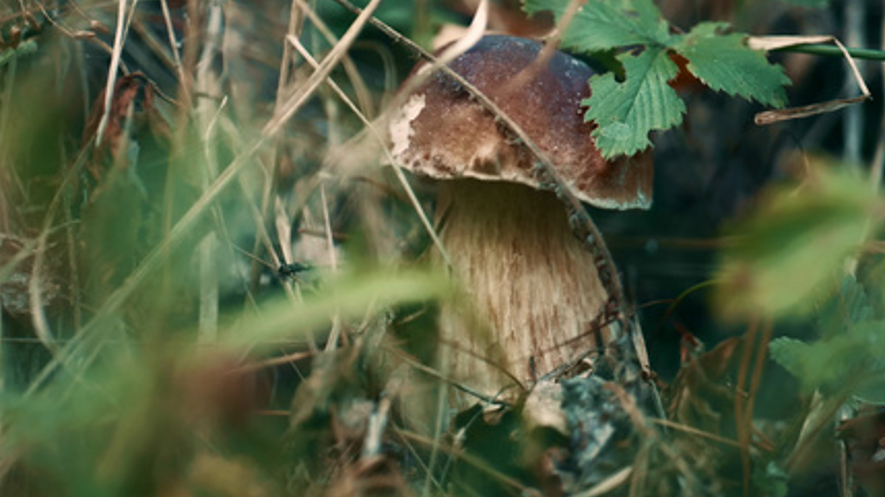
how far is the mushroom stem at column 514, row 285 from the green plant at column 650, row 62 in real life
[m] ~0.095 metres
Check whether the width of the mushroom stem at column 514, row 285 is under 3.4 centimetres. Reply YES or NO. NO
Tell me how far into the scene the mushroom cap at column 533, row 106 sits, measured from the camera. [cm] ~38.1 centimetres
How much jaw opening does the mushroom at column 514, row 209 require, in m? ~0.079 metres
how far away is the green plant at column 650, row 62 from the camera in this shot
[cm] ~38.5 centimetres
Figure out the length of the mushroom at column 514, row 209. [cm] ~12.7 centimetres
